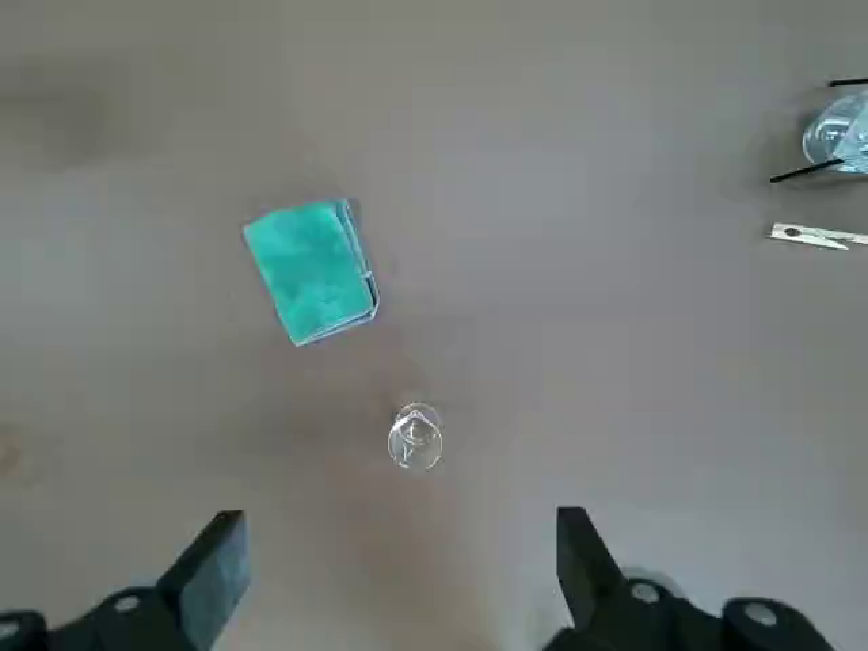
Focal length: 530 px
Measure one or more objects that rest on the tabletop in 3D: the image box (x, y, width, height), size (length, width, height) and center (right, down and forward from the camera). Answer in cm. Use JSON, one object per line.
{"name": "folded teal cloth", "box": [244, 199, 134, 147], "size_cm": [14.6, 11.6, 2.6], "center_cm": [-13.3, -6.1, 59.5]}

